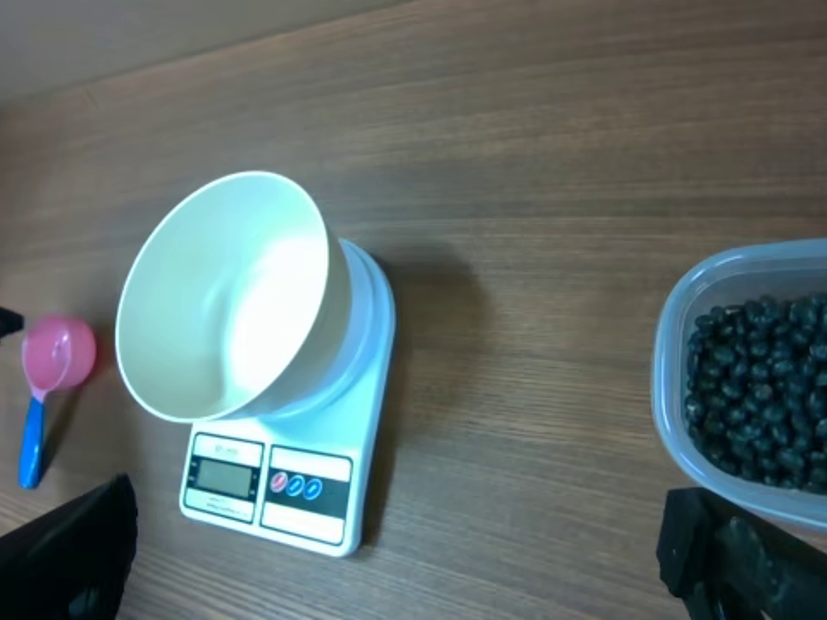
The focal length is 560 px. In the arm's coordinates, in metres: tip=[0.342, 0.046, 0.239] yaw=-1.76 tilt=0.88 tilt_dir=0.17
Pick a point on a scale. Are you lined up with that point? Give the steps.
Scale: at (278, 465)
Where the gripper would land if lowered vertically: (585, 525)
Gap right in the image ≈ -0.198 m
Gap up in the image ≈ 0.038 m
Image right, in the arm's axes = (cos(yaw), sin(yaw)) = (cos(-1.76), sin(-1.76)) = (-0.188, -0.982)
Image up, in the arm's axes = (-sin(yaw), cos(yaw)) = (0.982, -0.188)
Move = gap right × image right + gap up × image up = -0.198 × (-0.188, -0.982) + 0.038 × (0.982, -0.188) = (0.075, 0.187) m
Goal = tip + move = (0.342, 0.046) + (0.075, 0.187) = (0.417, 0.233) m
Distance to move = √(0.075² + 0.187²) = 0.201 m
Lined up (within 0.02 m)? 0.201 ≥ 0.02, so no
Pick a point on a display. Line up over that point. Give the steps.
Display: at (228, 479)
Where the gripper would land if lowered vertically: (585, 525)
Gap right in the image ≈ -0.242 m
Gap up in the image ≈ 0.030 m
Image right, in the arm's axes = (cos(yaw), sin(yaw)) = (cos(-1.76), sin(-1.76)) = (-0.188, -0.982)
Image up, in the arm's axes = (-sin(yaw), cos(yaw)) = (0.982, -0.188)
Move = gap right × image right + gap up × image up = -0.242 × (-0.188, -0.982) + 0.030 × (0.982, -0.188) = (0.075, 0.232) m
Goal = tip + move = (0.342, 0.046) + (0.075, 0.232) = (0.417, 0.278) m
Distance to move = √(0.075² + 0.232²) = 0.244 m
Lined up already (within 0.02 m)? 0.244 ≥ 0.02, so no
